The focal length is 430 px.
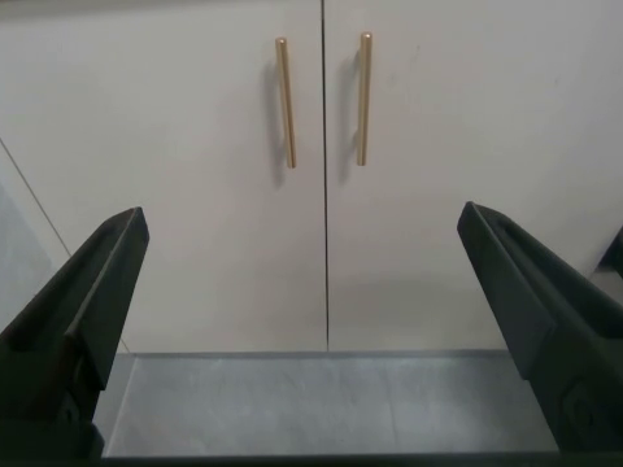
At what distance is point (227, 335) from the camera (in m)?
0.763

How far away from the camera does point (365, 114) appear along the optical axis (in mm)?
455

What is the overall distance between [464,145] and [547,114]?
87 mm

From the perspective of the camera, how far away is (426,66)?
0.432 meters

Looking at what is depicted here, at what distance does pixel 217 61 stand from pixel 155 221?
24.6cm

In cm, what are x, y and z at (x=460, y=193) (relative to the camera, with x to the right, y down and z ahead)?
(18.6, -5.0, 55.3)

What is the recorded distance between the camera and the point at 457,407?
849mm

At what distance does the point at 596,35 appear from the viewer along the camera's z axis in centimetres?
42.1

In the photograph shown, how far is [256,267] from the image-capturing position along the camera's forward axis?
637 mm

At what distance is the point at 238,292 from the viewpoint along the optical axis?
0.679 meters

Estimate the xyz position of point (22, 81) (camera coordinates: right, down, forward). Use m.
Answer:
(-0.301, -0.160, 0.416)

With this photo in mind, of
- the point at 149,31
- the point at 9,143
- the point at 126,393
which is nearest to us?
the point at 149,31

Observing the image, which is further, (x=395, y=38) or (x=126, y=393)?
(x=126, y=393)

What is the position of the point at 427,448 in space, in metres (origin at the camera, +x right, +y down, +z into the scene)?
(0.212, 0.396, 0.794)

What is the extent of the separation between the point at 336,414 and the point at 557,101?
654mm

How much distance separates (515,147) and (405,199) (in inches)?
5.34

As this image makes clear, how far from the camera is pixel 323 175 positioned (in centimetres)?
52.1

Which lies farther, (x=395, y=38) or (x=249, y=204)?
(x=249, y=204)

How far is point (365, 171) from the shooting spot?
521 millimetres

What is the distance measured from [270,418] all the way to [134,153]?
0.595m

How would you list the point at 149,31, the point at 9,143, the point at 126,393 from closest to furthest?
1. the point at 149,31
2. the point at 9,143
3. the point at 126,393

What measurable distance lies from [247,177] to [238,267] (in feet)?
0.566

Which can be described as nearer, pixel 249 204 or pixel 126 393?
pixel 249 204
